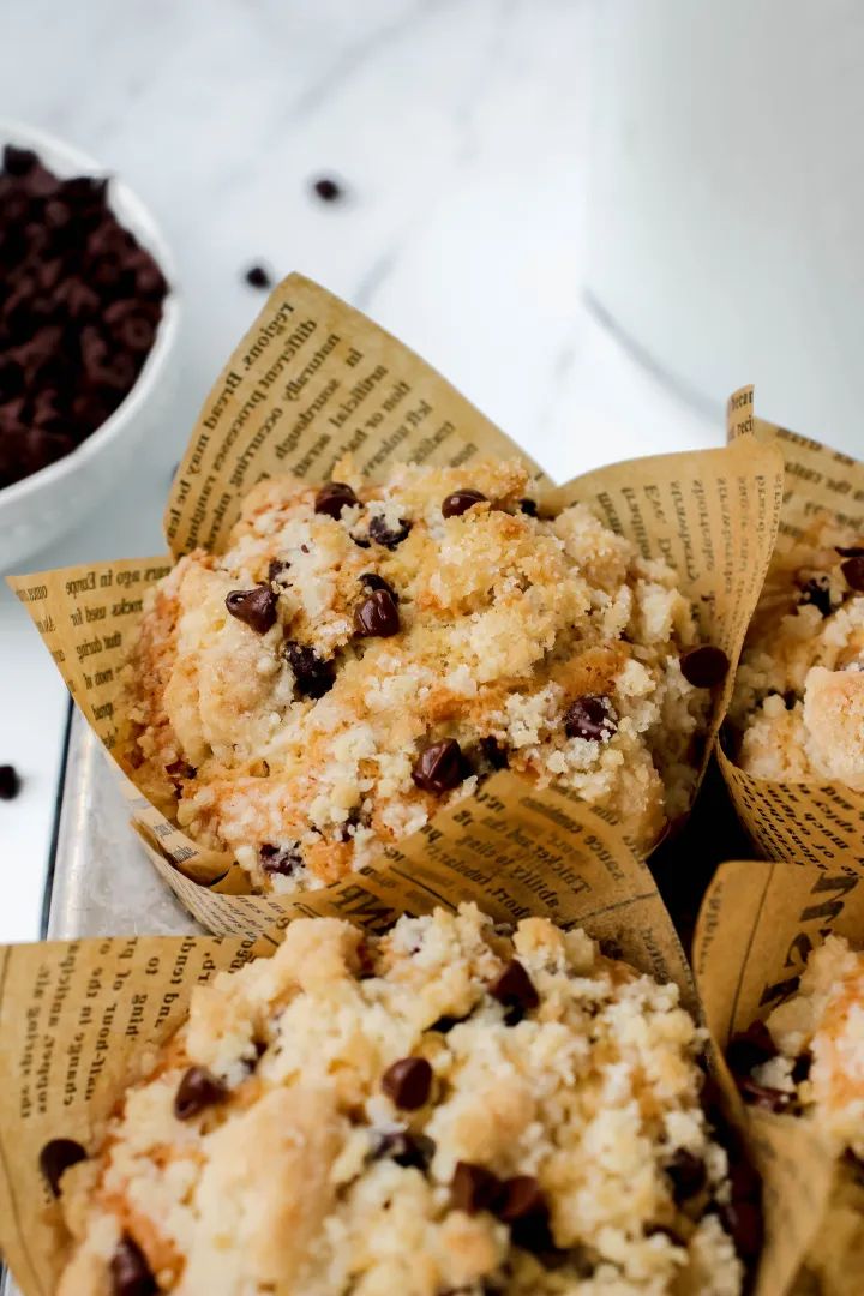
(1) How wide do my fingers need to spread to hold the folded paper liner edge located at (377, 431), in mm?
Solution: Around 102 mm
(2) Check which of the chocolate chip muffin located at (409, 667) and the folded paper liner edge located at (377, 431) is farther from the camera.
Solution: The folded paper liner edge
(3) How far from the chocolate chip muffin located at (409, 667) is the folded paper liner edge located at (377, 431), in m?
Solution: Around 0.052 m
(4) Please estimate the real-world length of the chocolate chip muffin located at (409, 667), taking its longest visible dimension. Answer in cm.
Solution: Around 7.1 cm
